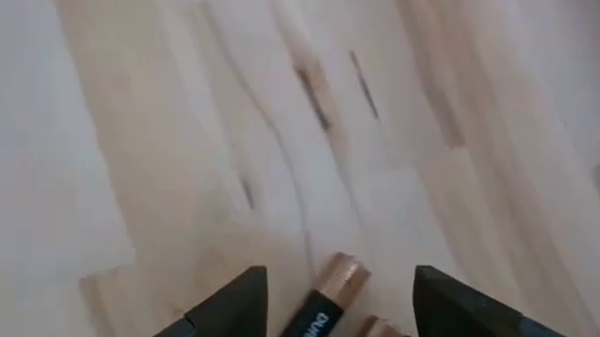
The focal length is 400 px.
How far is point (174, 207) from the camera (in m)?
0.142
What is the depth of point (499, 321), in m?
0.072
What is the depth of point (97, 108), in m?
0.144
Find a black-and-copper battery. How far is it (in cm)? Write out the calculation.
Pixel: (342, 276)
Opposite edges: (299, 310), (330, 330)
Size in pixels = sqrt((330 - 299)**2 + (330 - 310)**2) = 37 px
True size ~ 1.2 cm
Depth = focal length * true size / size in pixels = 400 * 1.2 / 37 = 13.0 cm
